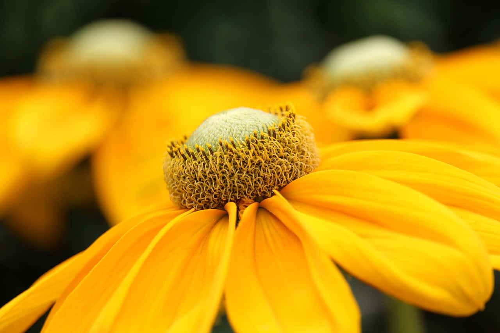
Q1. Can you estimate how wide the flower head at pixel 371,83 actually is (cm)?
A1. 2.5

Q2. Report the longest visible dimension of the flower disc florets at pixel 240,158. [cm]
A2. 2.3

